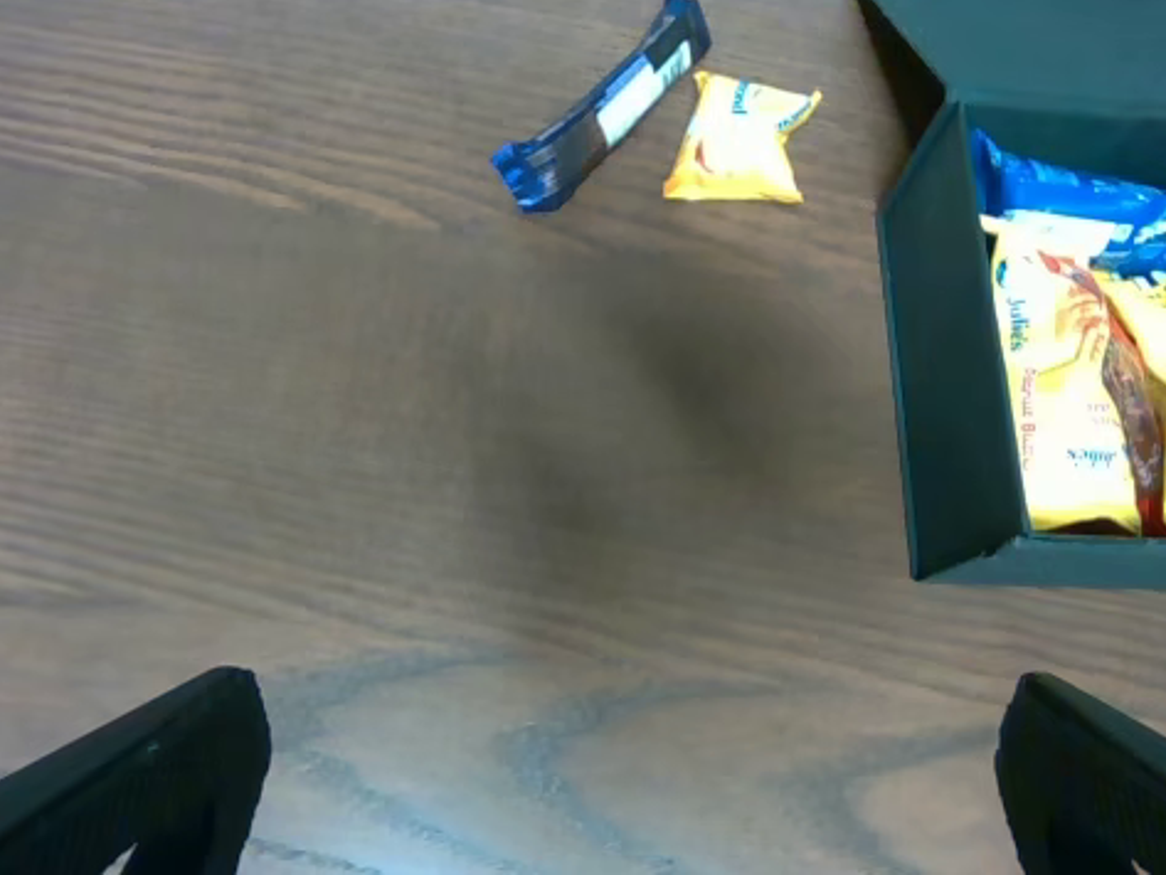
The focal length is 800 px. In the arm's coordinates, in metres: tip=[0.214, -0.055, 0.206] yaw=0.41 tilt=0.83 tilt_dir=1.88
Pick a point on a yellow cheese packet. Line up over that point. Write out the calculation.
Yellow cheese packet: at (733, 163)
Going straight down, the gripper lands at: (561, 731)
Offset right in the image ≈ 0.069 m
Offset up in the image ≈ 0.242 m
Image right, in the arm's axes = (cos(yaw), sin(yaw)) = (cos(0.41), sin(0.41)) = (0.917, 0.399)
Image up, in the arm's axes = (-sin(yaw), cos(yaw)) = (-0.399, 0.917)
Move = offset right * image right + offset up * image up = 0.069 * (0.917, 0.399) + 0.242 * (-0.399, 0.917) = (-0.033, 0.249) m
Goal = tip + move = (0.214, -0.055) + (-0.033, 0.249) = (0.181, 0.194) m
Distance to move = sqrt((-0.033)^2 + 0.249^2) = 0.251 m
Lined up before the move (within 0.02 m)? 0.251 >= 0.02, so no
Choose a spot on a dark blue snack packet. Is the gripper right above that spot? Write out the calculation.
Dark blue snack packet: at (541, 163)
Going straight down, the gripper lands at: (561, 731)
Offset right in the image ≈ -0.018 m
Offset up in the image ≈ 0.235 m
Image right, in the arm's axes = (cos(yaw), sin(yaw)) = (cos(0.41), sin(0.41)) = (0.917, 0.399)
Image up, in the arm's axes = (-sin(yaw), cos(yaw)) = (-0.399, 0.917)
Move = offset right * image right + offset up * image up = -0.018 * (0.917, 0.399) + 0.235 * (-0.399, 0.917) = (-0.110, 0.208) m
Goal = tip + move = (0.214, -0.055) + (-0.110, 0.208) = (0.104, 0.153) m
Distance to move = sqrt((-0.110)^2 + 0.208^2) = 0.235 m
Lined up (within 0.02 m)? 0.235 >= 0.02, so no
